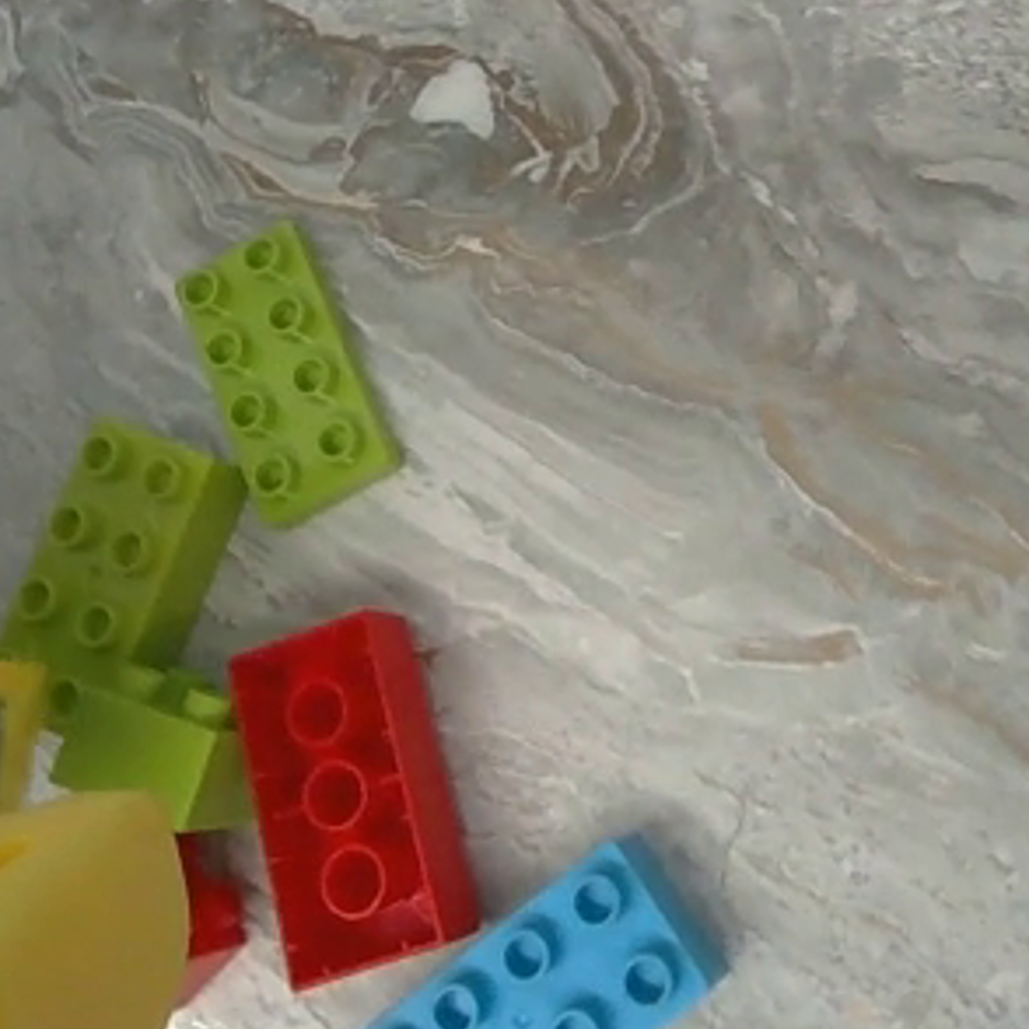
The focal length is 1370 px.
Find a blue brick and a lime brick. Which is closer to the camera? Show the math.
Blue brick: at (603, 957), depth ~ 24.4 cm
Lime brick: at (302, 414), depth ~ 29.7 cm
Depths: 24.4 < 29.7
Closer to the camera: blue brick
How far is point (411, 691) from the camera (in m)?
0.271
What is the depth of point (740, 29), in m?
0.311
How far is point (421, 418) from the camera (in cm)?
30.1
